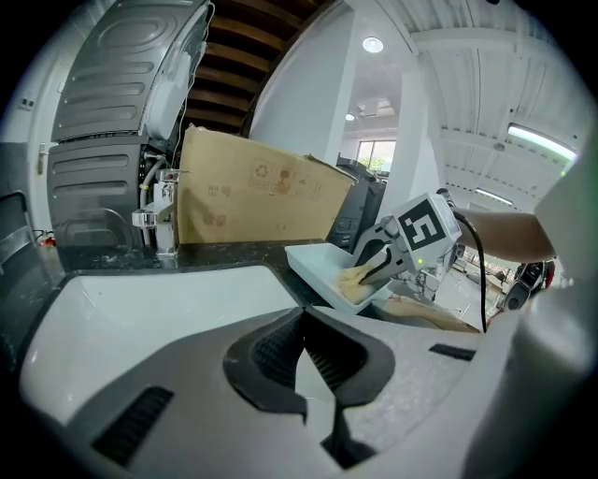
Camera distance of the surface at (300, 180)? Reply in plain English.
I'd say 0.390m.
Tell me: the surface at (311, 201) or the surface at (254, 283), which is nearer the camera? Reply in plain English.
The surface at (254, 283) is nearer.
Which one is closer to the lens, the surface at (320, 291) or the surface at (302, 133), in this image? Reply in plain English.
The surface at (320, 291), by the look of it.
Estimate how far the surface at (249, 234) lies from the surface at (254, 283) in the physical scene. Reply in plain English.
I get 0.179m.
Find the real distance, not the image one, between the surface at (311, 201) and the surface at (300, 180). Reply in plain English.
They're about 0.088m apart.
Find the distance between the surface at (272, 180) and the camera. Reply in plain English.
Looks like 0.352m.
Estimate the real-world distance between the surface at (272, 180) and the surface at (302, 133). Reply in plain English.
Looks like 0.739m.
